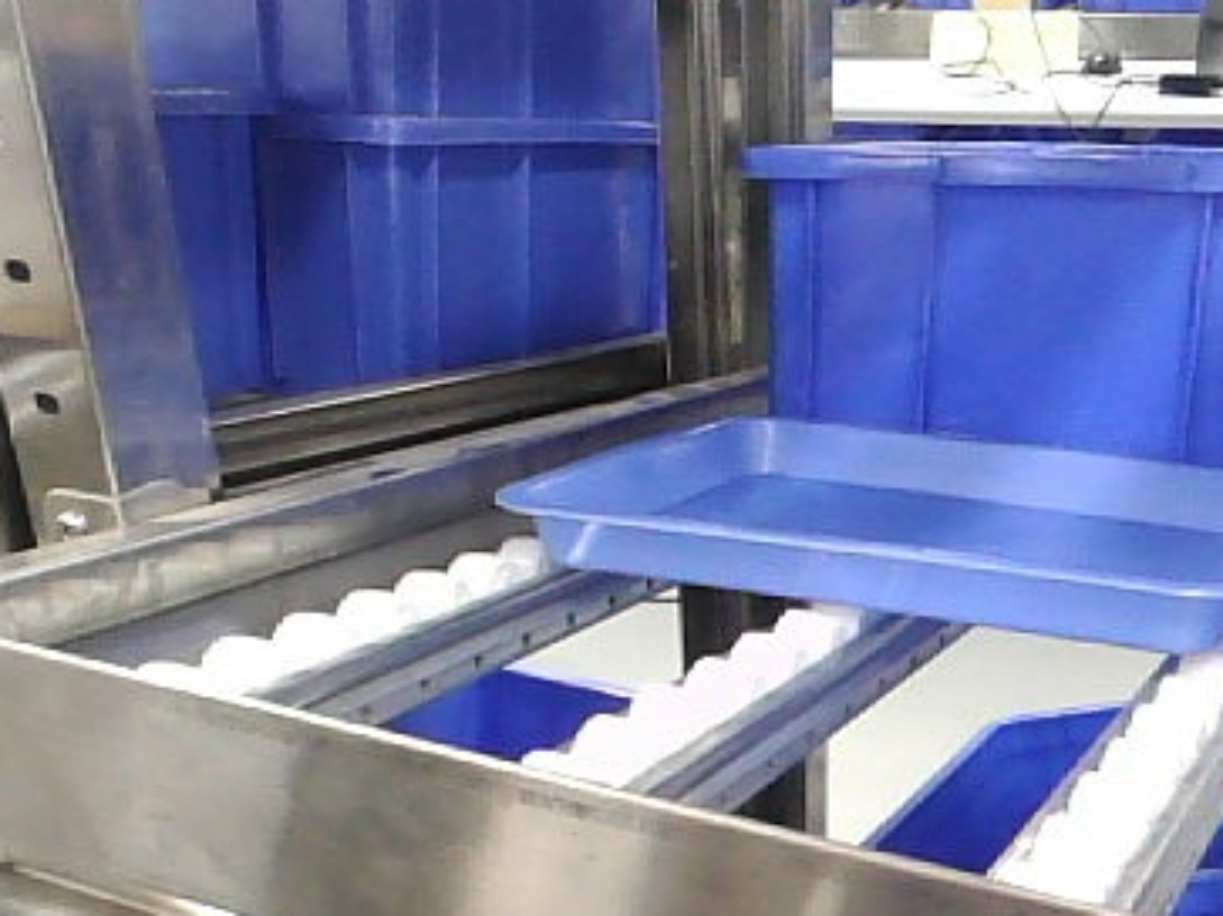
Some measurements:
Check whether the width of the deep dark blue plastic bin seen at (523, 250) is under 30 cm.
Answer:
yes
